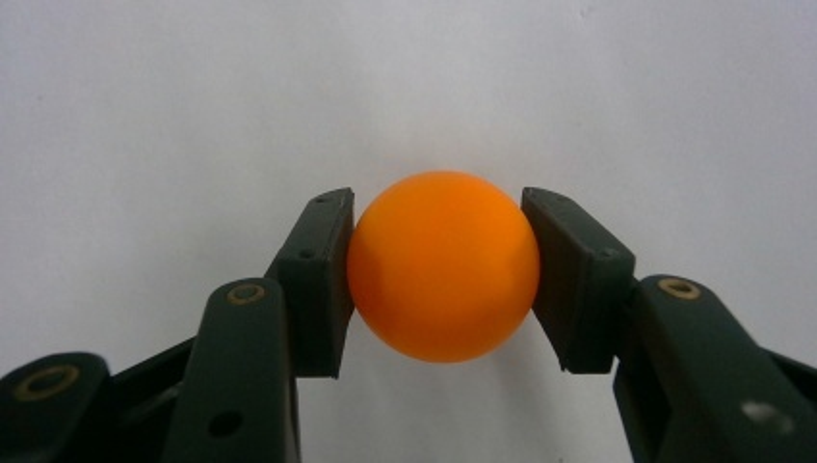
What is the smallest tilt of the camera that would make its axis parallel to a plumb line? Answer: 4 deg
